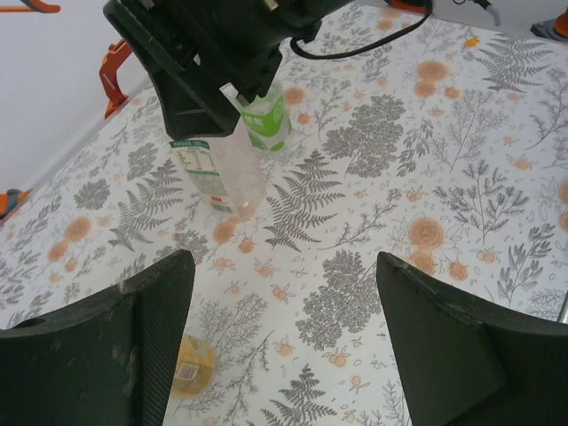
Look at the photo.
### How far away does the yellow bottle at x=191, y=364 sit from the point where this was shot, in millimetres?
319mm.

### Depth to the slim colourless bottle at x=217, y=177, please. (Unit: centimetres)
34.3cm.

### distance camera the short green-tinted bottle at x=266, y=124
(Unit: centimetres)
44.2cm.

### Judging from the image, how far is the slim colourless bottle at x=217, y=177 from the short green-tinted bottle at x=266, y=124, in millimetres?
133mm.

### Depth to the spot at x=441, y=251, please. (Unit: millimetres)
400mm.

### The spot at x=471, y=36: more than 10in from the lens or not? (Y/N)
Y.

